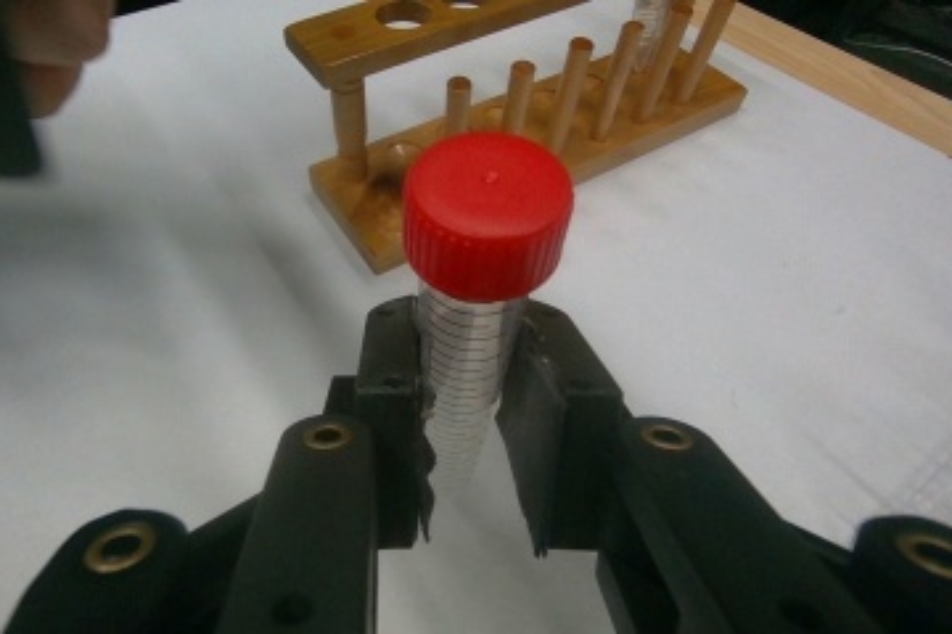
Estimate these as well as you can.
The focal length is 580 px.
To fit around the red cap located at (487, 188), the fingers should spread 1.5 cm.
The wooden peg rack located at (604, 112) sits 27.6 cm from the camera.
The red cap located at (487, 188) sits 5.6 cm from the camera.
